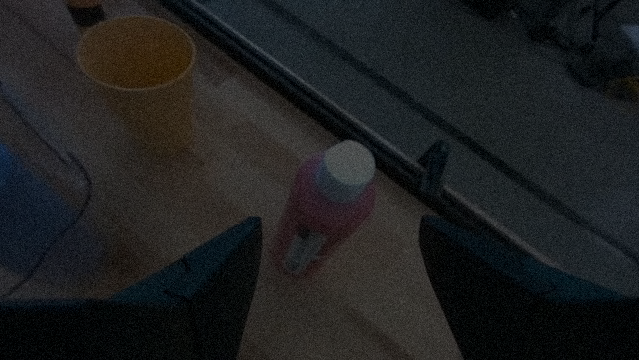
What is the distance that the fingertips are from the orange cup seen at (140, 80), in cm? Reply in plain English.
27.3cm in a straight line.
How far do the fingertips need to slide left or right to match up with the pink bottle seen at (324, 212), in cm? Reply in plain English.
0.7cm left, approximately.
